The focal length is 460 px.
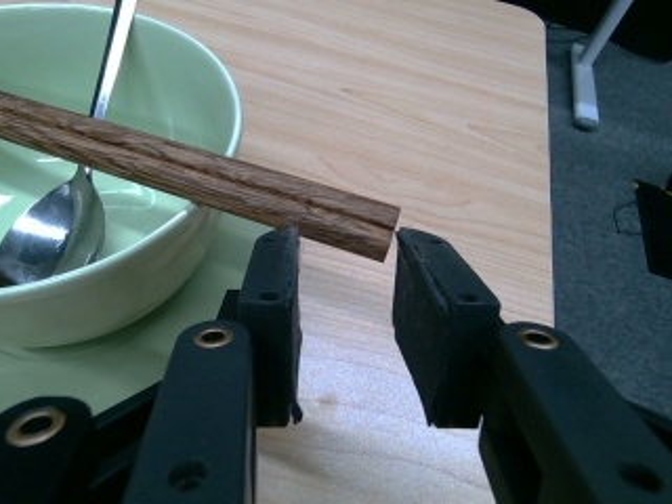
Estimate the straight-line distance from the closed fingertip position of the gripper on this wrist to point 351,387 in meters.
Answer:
0.063

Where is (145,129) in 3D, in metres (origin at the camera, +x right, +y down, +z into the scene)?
(-0.076, -0.049, 0.178)

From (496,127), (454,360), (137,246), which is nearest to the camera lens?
(454,360)

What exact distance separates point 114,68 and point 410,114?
0.161 metres

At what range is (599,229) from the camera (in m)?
1.155

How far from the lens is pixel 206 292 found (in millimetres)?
169

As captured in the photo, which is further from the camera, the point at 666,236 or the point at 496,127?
the point at 666,236

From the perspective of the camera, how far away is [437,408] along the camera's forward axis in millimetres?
81

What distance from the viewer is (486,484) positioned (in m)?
0.147

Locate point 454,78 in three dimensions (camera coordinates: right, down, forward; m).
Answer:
(0.074, -0.109, 0.290)

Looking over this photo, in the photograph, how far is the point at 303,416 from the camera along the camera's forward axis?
0.496 ft

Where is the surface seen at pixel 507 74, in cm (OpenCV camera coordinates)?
(11.1, -11.5, 30.2)

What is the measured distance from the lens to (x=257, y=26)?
29.7 cm

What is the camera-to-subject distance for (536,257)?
210mm

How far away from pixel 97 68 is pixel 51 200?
0.056 metres

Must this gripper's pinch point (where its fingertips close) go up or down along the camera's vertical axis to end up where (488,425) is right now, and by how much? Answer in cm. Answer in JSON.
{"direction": "down", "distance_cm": 2.2}

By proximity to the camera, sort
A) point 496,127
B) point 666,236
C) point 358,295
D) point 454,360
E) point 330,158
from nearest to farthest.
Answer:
point 454,360 → point 358,295 → point 330,158 → point 496,127 → point 666,236

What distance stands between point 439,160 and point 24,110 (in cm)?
18.7

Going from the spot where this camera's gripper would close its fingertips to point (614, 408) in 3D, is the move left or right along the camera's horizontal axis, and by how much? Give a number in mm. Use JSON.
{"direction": "right", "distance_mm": 32}

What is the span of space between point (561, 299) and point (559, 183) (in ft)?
1.244

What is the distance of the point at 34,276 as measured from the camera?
136 mm

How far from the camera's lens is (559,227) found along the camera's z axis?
113.9 cm

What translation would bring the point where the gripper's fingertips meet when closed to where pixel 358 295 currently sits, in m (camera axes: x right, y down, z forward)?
(0.006, 0.011, 0.071)

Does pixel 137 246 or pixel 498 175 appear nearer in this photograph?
pixel 137 246

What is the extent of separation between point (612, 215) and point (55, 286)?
1.340m

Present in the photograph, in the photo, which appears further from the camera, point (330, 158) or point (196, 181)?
point (330, 158)

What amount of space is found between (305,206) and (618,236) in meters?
1.265
